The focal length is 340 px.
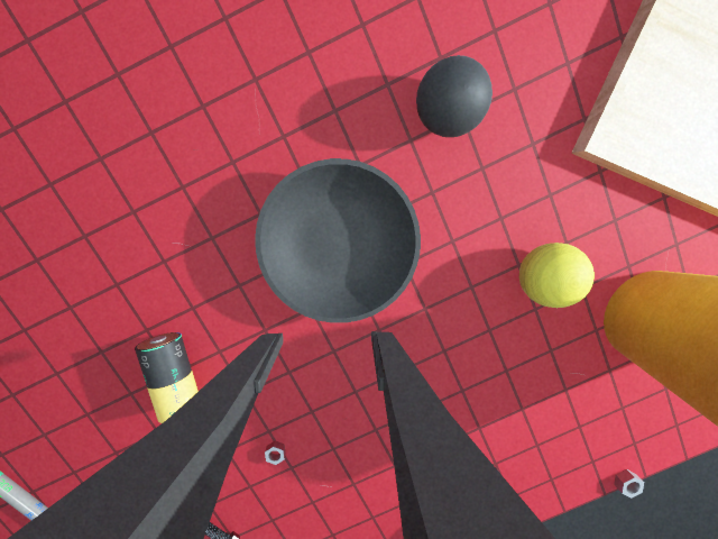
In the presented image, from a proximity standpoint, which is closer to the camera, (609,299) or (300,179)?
(300,179)

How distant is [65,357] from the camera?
22.6cm

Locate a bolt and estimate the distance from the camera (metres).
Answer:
(220, 532), 0.253 metres

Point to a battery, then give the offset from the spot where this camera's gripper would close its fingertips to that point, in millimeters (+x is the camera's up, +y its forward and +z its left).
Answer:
[166,373], offset (-36, 69, 103)

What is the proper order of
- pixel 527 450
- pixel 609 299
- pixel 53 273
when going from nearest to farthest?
pixel 53 273 < pixel 609 299 < pixel 527 450

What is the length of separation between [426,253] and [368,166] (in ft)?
0.229

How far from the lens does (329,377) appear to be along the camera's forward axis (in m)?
0.239

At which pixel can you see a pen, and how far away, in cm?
[19, 498], 23.8 cm

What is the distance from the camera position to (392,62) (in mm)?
200

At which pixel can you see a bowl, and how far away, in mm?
(338, 240), 215 mm

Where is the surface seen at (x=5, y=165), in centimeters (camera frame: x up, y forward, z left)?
(6.1, 20.1, 20.8)

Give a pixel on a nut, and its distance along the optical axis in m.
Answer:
[275, 457], 0.246 m

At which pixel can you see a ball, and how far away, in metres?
[557, 275], 0.192 metres

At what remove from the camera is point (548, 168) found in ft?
0.710

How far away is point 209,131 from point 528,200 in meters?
0.202

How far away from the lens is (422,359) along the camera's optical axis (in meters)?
0.239

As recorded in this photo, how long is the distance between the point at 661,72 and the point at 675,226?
0.097 metres

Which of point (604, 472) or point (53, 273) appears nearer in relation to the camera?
point (53, 273)

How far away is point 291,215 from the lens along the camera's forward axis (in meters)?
0.206

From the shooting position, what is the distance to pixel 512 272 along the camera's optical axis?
22.9 cm

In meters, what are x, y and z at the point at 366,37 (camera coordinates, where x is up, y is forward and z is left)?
(0.133, 0.196, -0.004)

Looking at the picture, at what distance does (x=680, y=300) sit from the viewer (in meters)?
0.189

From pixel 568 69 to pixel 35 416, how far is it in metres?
0.411
